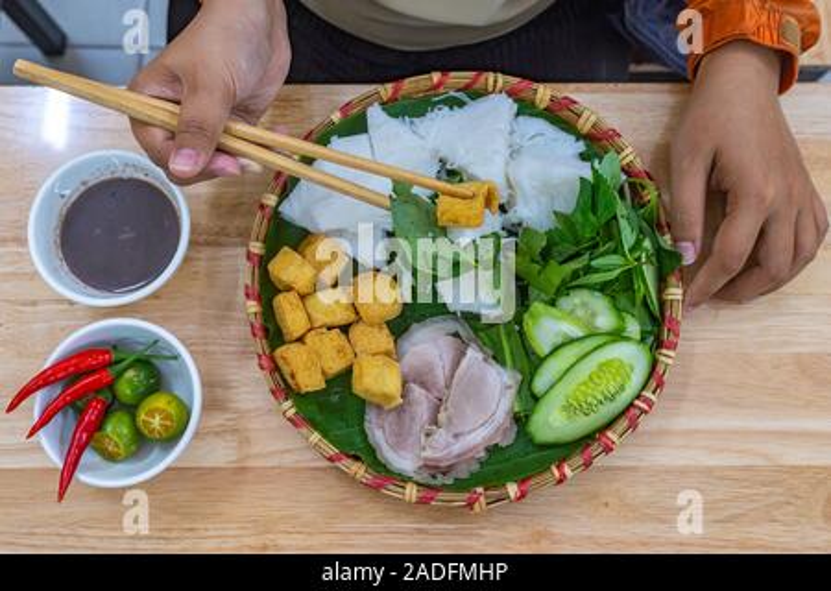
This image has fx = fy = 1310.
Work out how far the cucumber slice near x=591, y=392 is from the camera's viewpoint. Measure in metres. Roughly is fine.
0.77
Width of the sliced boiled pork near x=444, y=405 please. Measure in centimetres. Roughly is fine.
9
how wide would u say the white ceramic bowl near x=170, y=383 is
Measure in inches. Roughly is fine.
4
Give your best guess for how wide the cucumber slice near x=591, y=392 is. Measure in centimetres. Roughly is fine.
4
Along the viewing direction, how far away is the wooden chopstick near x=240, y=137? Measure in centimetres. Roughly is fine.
74
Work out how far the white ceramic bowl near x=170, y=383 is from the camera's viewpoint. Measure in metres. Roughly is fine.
0.79
